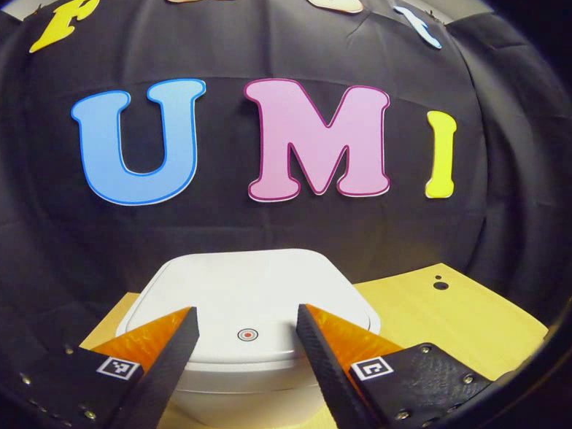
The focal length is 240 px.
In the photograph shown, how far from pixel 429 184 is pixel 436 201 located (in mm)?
74

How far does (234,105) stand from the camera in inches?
17.70

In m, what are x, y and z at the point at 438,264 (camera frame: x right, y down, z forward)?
(0.598, 0.216, 0.741)

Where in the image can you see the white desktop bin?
[247,392]

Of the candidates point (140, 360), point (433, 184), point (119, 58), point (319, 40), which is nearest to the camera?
point (140, 360)

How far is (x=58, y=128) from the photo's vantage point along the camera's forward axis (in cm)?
33.5

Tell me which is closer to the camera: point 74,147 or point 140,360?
point 140,360

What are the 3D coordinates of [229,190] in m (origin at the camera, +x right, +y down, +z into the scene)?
(-0.125, -0.060, 0.503)

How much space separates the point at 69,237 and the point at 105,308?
11.76 inches

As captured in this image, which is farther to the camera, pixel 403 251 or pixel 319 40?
pixel 403 251

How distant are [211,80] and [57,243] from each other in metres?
0.676

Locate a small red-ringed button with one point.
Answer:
(247, 334)

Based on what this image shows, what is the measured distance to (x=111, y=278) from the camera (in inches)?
20.20

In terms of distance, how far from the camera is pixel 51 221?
408mm

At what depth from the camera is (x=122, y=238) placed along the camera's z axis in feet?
1.583

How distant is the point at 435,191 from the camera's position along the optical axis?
61.3 centimetres

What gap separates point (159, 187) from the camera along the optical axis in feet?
1.494

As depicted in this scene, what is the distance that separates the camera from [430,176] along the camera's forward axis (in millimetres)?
592

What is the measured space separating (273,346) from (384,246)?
1.927 feet
